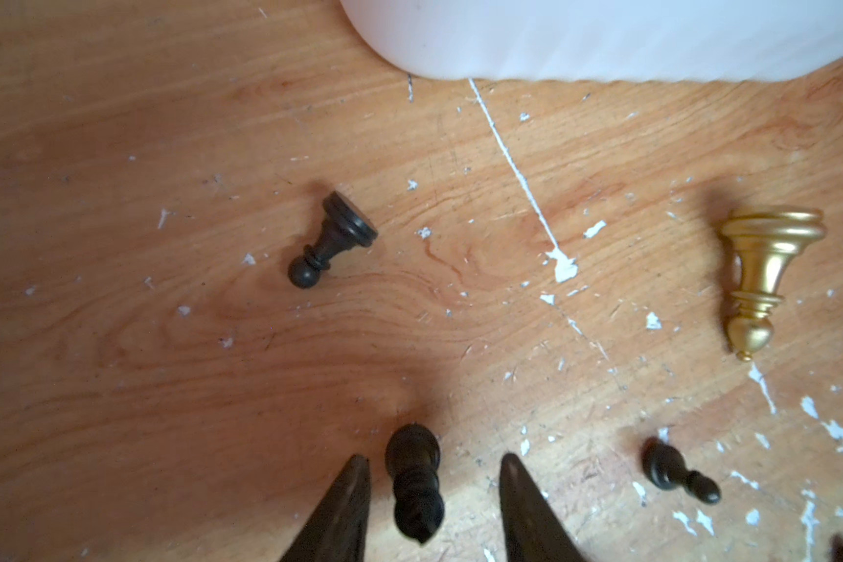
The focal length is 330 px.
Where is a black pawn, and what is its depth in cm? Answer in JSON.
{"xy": [346, 227], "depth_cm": 10.5}
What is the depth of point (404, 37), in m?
0.11
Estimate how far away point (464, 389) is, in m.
0.12
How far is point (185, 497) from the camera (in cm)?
10.9
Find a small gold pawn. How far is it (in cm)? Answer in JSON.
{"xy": [770, 233], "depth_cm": 12.1}
